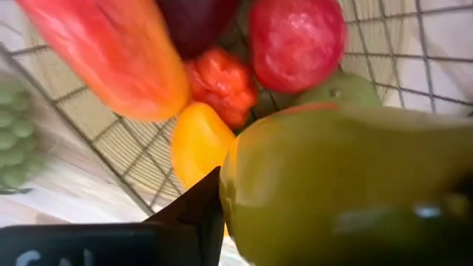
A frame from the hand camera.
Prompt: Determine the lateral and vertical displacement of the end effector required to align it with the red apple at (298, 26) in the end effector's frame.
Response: right 1.2 inches; up 2.7 inches

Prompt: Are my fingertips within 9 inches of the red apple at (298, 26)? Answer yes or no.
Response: yes

